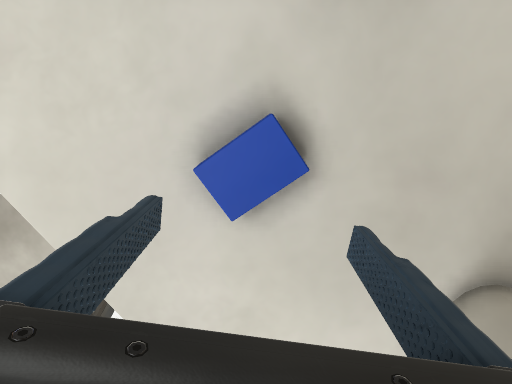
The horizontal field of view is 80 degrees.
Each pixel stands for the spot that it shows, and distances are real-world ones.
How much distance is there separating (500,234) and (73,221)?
514 millimetres

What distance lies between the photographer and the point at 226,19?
309 mm

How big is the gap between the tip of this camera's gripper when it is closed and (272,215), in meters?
0.157

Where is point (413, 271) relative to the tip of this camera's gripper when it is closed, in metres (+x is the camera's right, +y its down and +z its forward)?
(0.076, 0.015, -0.059)

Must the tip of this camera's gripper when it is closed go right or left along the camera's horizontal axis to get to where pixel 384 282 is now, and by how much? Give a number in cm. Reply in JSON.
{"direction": "right", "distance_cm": 6.4}

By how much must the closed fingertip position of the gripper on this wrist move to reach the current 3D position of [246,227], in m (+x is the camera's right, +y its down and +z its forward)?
(-0.012, 0.019, 0.159)

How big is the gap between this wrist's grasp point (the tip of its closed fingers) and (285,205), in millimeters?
156

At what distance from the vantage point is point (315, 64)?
1.047ft

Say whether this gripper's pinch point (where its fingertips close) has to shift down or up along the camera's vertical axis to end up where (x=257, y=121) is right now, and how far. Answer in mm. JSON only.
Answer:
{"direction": "up", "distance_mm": 102}

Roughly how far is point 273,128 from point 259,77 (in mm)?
64

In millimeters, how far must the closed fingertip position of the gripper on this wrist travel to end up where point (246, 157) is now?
119

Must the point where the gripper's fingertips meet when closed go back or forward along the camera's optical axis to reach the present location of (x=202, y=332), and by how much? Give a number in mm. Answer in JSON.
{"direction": "back", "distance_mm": 134}

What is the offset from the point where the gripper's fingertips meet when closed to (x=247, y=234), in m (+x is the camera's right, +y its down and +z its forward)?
(-0.011, 0.027, 0.162)

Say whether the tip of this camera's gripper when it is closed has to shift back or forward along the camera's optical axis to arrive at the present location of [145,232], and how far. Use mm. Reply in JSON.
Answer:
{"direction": "back", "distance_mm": 34}

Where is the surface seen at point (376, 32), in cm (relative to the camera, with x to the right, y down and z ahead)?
(12.3, -16.3, 31.1)

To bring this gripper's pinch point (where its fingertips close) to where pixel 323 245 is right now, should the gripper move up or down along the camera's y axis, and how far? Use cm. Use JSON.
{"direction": "down", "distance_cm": 4.1}

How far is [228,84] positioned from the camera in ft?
1.065

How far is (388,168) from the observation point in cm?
34.7

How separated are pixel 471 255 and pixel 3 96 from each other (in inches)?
22.42

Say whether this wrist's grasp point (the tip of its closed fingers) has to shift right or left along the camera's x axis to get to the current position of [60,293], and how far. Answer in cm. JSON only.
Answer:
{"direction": "left", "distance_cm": 6.3}
